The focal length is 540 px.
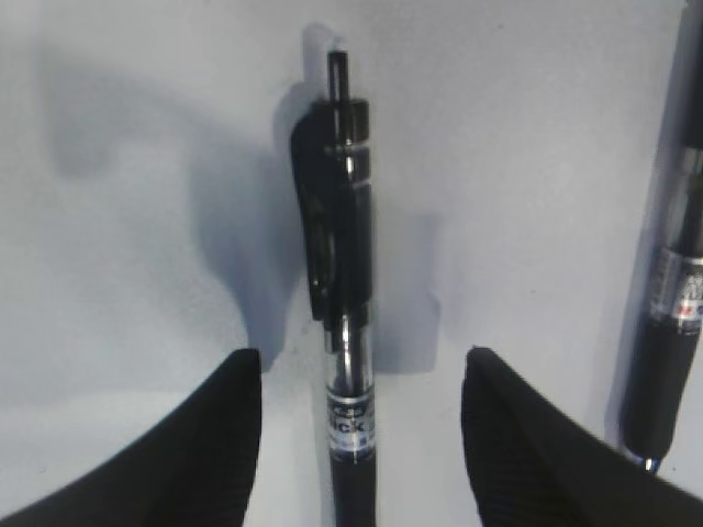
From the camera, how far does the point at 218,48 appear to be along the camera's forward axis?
104 millimetres

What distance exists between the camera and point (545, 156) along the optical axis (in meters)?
0.119

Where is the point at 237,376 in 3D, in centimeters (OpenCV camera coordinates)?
(-2.2, 2.5, 10.2)

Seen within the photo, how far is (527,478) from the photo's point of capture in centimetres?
8.2

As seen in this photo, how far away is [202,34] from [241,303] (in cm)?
5.8

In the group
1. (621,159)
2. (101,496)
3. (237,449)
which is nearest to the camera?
(101,496)

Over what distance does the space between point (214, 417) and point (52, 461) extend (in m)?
0.074

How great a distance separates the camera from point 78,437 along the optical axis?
0.434 ft

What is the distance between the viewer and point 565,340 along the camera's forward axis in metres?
0.138

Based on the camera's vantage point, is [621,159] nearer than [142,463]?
No

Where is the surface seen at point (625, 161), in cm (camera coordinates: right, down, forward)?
(6.1, -1.9, 12.2)

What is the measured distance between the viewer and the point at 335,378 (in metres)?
0.125

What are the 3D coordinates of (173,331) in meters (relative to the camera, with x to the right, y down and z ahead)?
(-0.041, 0.020, 0.125)

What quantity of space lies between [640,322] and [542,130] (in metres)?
0.057

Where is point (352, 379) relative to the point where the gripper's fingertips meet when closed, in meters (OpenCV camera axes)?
(-0.002, -0.001, 0.003)

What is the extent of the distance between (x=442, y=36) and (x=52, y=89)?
0.249 ft

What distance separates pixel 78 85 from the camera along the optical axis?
10.4cm

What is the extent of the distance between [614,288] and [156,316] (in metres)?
0.110

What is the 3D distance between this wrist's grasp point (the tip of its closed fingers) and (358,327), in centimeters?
1.3

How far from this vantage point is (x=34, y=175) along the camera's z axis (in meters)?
0.109

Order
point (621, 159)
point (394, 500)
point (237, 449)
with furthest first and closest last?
point (394, 500), point (621, 159), point (237, 449)

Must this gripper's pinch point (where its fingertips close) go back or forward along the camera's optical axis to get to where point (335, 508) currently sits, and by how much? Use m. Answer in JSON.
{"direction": "forward", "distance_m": 0.023}

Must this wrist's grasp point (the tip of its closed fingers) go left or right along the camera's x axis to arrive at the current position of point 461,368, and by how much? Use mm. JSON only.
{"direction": "right", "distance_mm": 26}

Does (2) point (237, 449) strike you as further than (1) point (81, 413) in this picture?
No

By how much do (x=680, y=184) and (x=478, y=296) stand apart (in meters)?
0.051

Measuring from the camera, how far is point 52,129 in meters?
0.106

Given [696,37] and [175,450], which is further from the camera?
[696,37]
